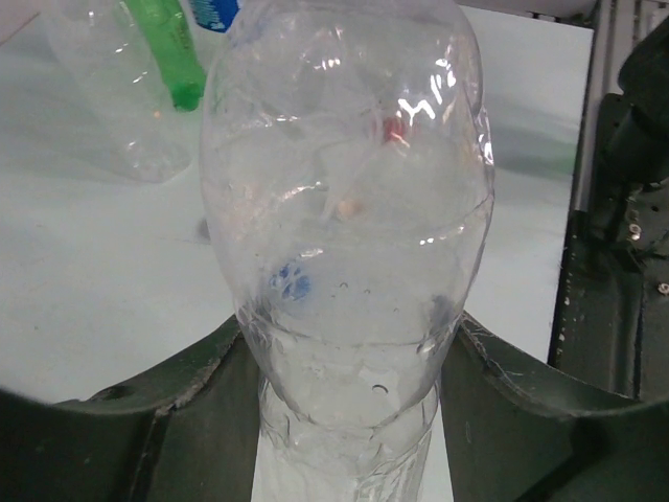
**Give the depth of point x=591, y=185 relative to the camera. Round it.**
Approximately 42 centimeters

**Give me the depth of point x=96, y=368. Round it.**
Approximately 36 centimeters

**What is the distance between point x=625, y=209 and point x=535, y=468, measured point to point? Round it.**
Approximately 41 centimeters

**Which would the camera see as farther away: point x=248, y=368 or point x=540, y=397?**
Point x=248, y=368

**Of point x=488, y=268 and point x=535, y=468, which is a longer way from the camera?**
Point x=488, y=268

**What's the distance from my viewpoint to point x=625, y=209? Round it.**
Approximately 39 centimeters

